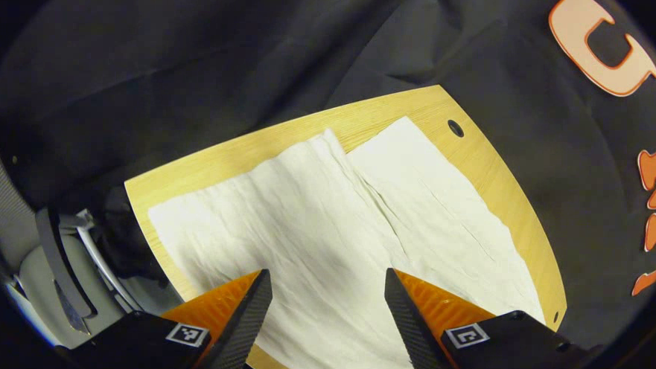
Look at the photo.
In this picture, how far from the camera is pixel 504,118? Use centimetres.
The camera is 41.1 cm from pixel 504,118.

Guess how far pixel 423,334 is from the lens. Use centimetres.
Maybe 7.4 cm.

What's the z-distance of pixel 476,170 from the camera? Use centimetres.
Depth: 34.7 cm.

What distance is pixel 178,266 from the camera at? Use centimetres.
It's 16.1 cm away.

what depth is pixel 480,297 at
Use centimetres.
The camera is 23.3 cm from pixel 480,297.

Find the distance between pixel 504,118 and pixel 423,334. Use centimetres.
I get 54.6 cm.

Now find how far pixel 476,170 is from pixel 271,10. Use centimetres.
They're about 53.7 cm apart.

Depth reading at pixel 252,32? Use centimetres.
The camera is 39.9 cm from pixel 252,32.

